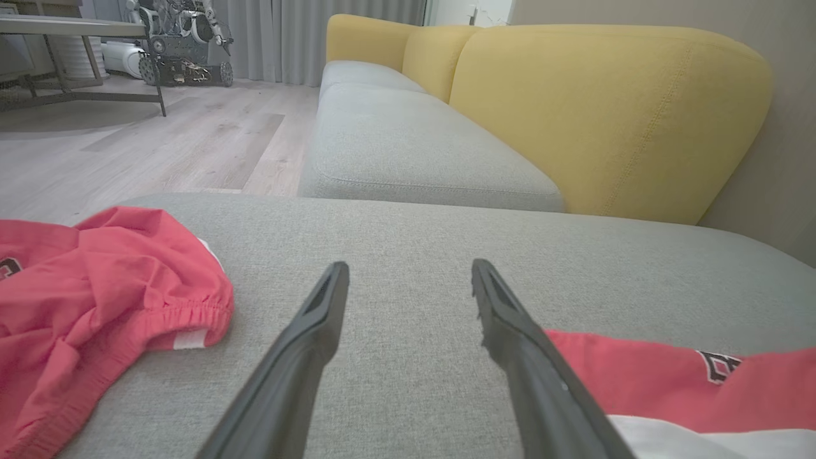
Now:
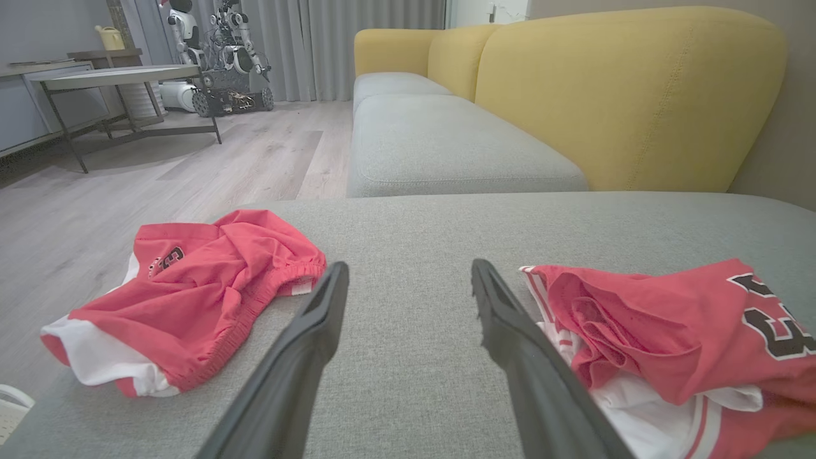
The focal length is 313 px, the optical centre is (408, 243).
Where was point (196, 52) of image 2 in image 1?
[149, 13]
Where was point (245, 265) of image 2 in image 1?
[93, 304]
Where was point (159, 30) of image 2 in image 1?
out of view
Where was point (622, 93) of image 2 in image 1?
[608, 110]
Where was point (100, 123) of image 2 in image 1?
[22, 78]
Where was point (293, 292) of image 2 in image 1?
[176, 345]
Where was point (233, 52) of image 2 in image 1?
[191, 18]
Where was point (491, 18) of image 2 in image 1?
[471, 20]
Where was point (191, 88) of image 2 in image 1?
[139, 51]
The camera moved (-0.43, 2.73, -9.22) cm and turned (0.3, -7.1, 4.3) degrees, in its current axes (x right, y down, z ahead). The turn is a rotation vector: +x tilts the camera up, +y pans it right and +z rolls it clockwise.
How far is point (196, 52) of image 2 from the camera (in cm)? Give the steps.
Same point in image 1: (149, 13)
Lens distortion: too large to triangulate
Depth ≈ 282.1 cm
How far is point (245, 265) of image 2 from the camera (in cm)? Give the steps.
Same point in image 1: (93, 304)
Lens distortion: too large to triangulate
Depth ≈ 28.7 cm
